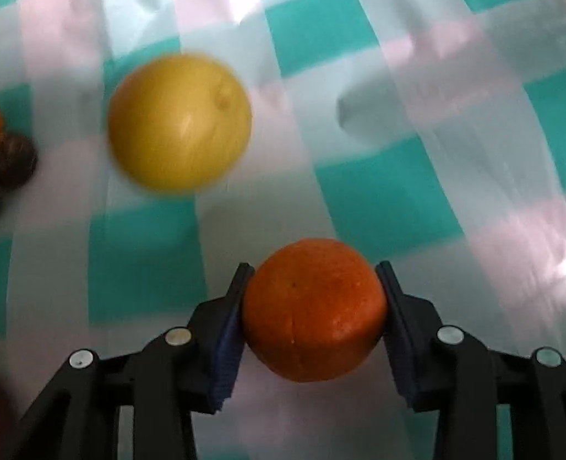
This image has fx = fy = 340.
**Question:** I want to know how far the teal-and-white checked tablecloth at 373,47 is from the camera. Round it.
**Answer:** 14 centimetres.

**Question:** Estimate the distance between the camera and point 33,147. Round it.
**Answer:** 16 centimetres.

**Question:** Could you estimate how far the large yellow round fruit at 179,122 is from the camera? Round it.
**Answer:** 11 centimetres.

**Question:** From the camera's point of view, is point 497,86 or the round orange citrus fruit at 315,310 farther away?
**Answer:** Point 497,86.

